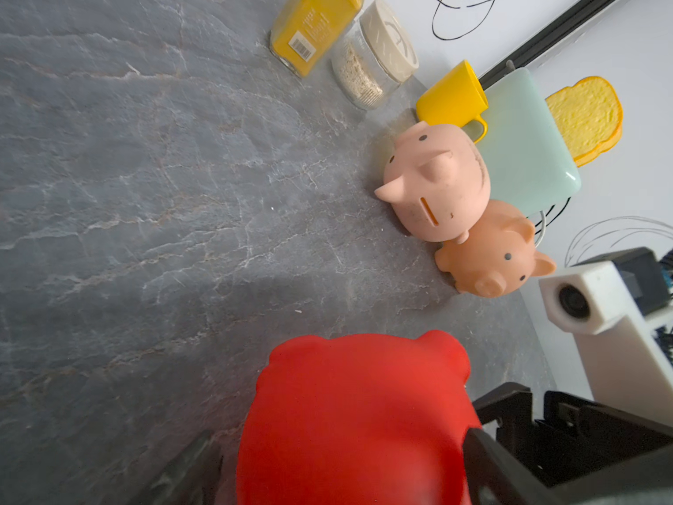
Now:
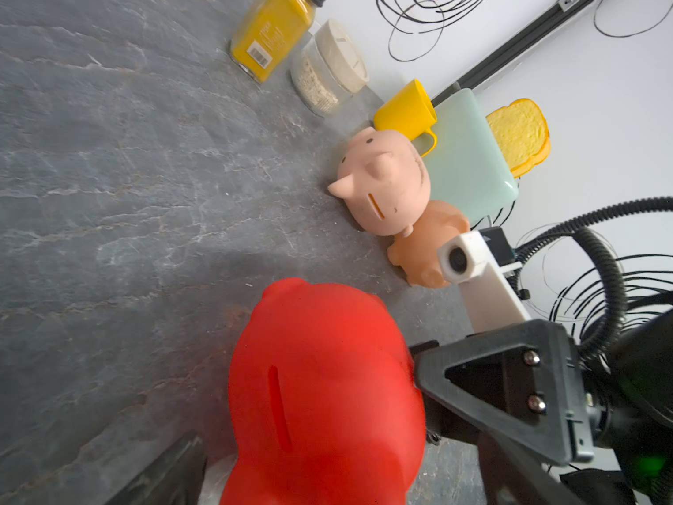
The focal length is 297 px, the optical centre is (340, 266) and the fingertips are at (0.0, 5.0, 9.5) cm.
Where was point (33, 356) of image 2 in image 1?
[79, 422]
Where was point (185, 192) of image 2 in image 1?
[230, 211]
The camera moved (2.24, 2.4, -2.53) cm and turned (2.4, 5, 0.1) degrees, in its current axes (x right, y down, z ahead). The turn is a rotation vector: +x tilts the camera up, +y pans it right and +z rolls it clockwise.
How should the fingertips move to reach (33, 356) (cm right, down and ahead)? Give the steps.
Same point in image 1: (79, 422)
Lens distortion: small
With the camera's turn undone = (79, 422) rotated by (-2.4, -5, -0.1) degrees = (22, 454)
Shift in y = 454 − 356 = 98 px
Pixels from centre = 454 − 266 = 188 px
Depth = (focal length × move down − pixels from centre × move ahead) / shift = (297 × 2.4 − 188 × (-2.53)) / 98 = (712.8 − (-475.64)) / 98 = 1188.44 / 98 = 12.1 cm
Right of the camera ≈ -12.6 cm
Down from the camera ≈ 3.4 cm
From the fingertips = (right, down, depth) − fingertips = (-12.6, 3.4, 12.1) − (0.0, 5.0, 9.5) = (-12.6, -1.6, 2.6) cm
Between the fingers? no
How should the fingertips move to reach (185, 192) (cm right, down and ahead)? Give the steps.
Same point in image 1: (230, 211)
Lens distortion: small
With the camera's turn undone = (230, 211) rotated by (-2.4, -5, -0.1) degrees = (200, 222)
Shift in y = 222 − 192 = 30 px
Pixels from centre = 222 − 266 = -44 px
Depth = (focal length × move down − pixels from centre × move ahead) / shift = (297 × 2.4 − (-44) × (-2.53)) / 30 = (712.8 − 111.32) / 30 = 601.48 / 30 = 20.0 cm
Right of the camera ≈ -10.4 cm
Down from the camera ≈ -4.6 cm
From the fingertips = (right, down, depth) − fingertips = (-10.4, -4.6, 20.0) − (0.0, 5.0, 9.5) = (-10.4, -9.6, 10.5) cm
Between the fingers? no
